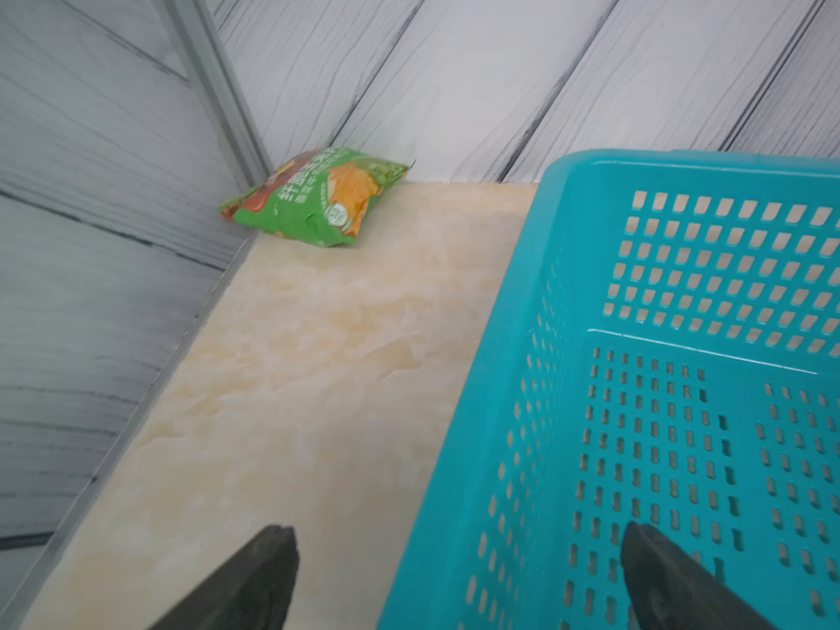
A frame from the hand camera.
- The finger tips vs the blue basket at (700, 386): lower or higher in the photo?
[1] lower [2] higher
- [1]
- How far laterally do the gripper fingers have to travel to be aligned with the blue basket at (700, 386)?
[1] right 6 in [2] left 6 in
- [1]
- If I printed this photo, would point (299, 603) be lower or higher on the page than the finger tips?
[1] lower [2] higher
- [1]
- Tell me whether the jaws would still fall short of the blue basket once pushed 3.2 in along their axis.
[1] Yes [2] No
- [1]
